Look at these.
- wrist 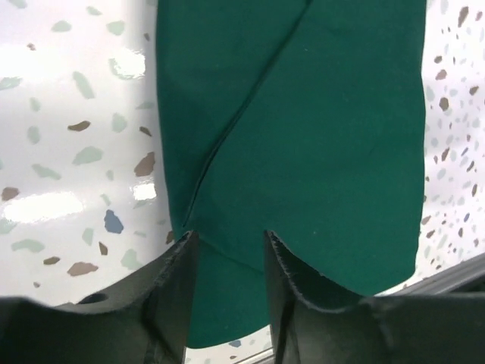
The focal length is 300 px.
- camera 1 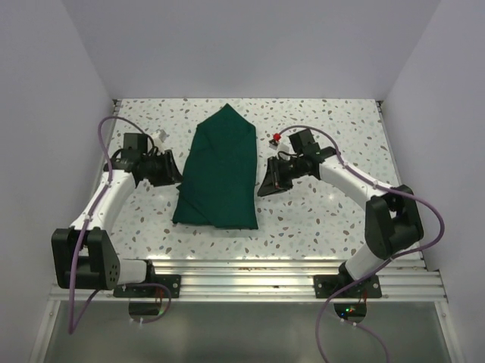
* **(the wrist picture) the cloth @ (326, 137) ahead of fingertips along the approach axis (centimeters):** 13.0
